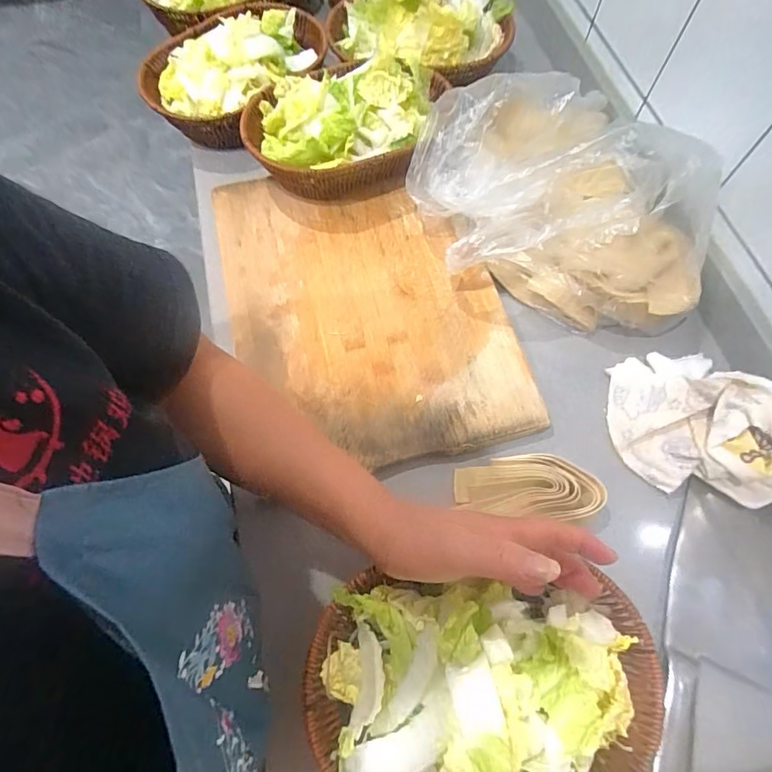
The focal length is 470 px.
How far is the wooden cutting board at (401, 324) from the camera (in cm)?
49.2
